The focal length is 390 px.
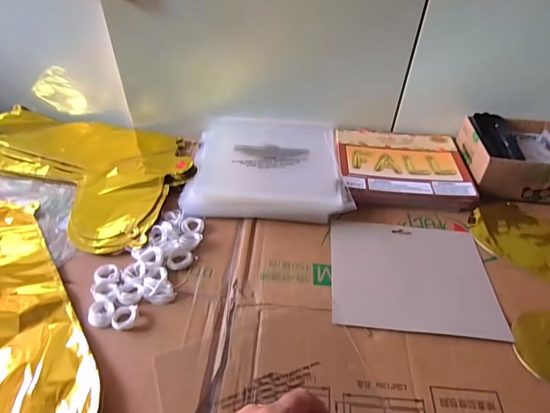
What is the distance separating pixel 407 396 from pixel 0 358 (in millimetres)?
399

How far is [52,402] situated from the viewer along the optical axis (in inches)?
13.88

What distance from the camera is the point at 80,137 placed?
68.9 centimetres

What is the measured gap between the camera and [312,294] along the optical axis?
456mm

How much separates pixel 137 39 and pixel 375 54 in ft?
1.414

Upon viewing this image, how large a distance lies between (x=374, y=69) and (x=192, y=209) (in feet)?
1.529

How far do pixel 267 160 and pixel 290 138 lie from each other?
3.20 inches

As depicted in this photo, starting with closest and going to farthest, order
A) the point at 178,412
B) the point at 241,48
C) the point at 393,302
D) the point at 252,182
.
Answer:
the point at 178,412
the point at 393,302
the point at 252,182
the point at 241,48

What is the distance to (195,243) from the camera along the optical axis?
0.505m

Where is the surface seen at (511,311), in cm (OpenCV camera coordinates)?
(27.0, 11.9, 44.5)

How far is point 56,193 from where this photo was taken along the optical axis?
1.902 feet

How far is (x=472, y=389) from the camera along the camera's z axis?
1.263ft

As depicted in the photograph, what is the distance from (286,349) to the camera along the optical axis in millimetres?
407

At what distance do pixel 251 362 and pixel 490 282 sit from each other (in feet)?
1.005

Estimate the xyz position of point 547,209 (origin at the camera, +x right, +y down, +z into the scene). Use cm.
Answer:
(41.3, 0.5, 59.1)

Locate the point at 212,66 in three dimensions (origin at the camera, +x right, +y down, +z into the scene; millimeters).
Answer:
(-116, -259, 721)

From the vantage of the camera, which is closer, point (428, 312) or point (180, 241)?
point (428, 312)

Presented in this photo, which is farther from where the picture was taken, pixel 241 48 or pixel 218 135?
pixel 241 48

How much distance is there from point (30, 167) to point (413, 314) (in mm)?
601

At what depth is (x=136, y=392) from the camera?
0.371 meters

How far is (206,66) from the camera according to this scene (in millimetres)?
715

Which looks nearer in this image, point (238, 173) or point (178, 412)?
point (178, 412)

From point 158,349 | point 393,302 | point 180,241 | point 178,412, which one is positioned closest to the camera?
point 178,412
